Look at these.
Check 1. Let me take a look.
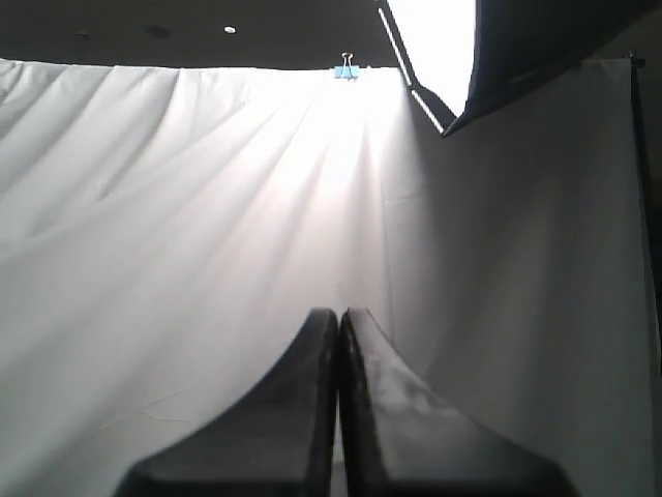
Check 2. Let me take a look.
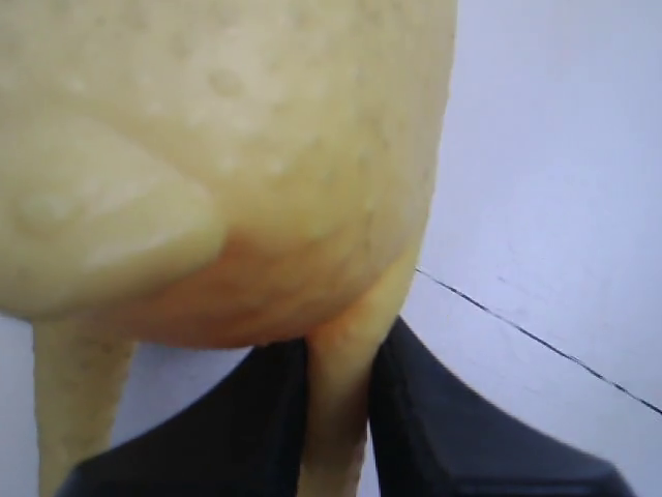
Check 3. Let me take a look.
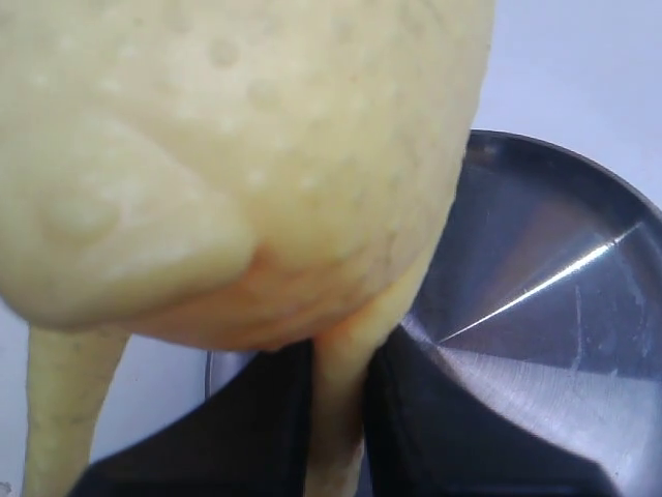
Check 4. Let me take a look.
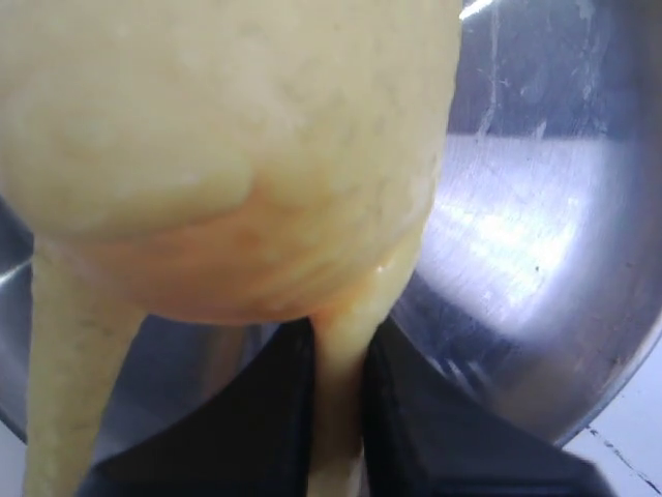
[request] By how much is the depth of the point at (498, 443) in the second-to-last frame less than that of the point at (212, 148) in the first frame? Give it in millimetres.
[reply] 984
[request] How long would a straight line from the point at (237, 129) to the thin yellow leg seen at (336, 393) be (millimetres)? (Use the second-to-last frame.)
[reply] 61
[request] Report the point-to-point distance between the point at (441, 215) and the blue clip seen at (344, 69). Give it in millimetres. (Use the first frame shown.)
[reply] 355
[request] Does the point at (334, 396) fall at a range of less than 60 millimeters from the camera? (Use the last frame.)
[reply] No.
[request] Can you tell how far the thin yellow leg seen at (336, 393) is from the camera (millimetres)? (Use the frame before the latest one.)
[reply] 99
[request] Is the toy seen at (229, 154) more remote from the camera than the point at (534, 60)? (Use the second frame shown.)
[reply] No.
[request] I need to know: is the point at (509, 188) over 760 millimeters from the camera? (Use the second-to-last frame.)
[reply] No.
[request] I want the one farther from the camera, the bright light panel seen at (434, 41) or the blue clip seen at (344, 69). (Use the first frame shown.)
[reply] blue clip
